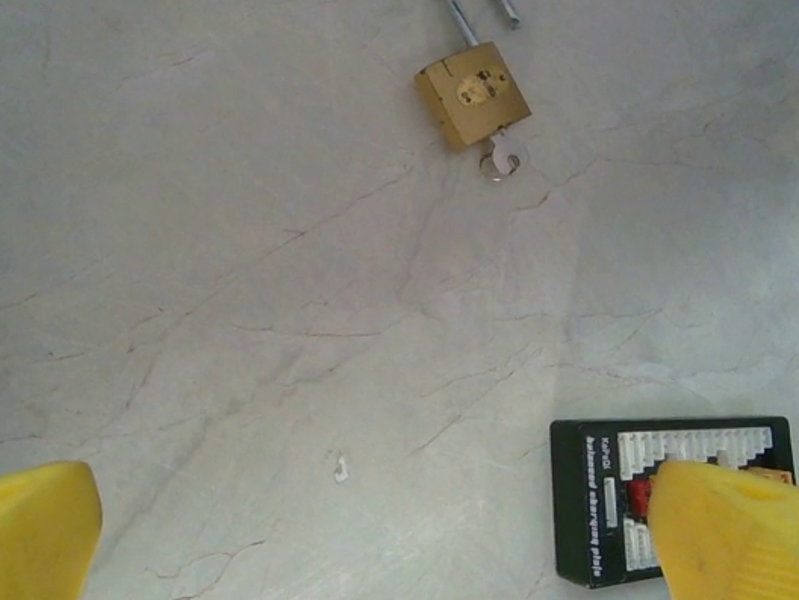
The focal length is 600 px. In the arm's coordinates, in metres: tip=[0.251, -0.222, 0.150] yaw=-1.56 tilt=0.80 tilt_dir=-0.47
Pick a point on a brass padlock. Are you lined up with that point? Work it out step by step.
Brass padlock: pixel (471, 93)
Going straight down, the gripper lands at: (214, 450)
Offset right in the image ≈ 0.099 m
Offset up in the image ≈ 0.147 m
Image right, in the arm's axes = (cos(yaw), sin(yaw)) = (cos(-1.56), sin(-1.56)) = (0.011, -1.000)
Image up, in the arm's axes = (-sin(yaw), cos(yaw)) = (1.000, 0.011)
Move = offset right × image right + offset up × image up = 0.099 × (0.011, -1.000) + 0.147 × (1.000, 0.011) = (0.148, -0.097) m
New position = tip + move = (0.251, -0.222) + (0.148, -0.097) = (0.399, -0.319) m
Distance to move = √(0.148² + (-0.097)²) = 0.177 m
Lined up (within 0.02 m)? 0.177 ≥ 0.02, so no
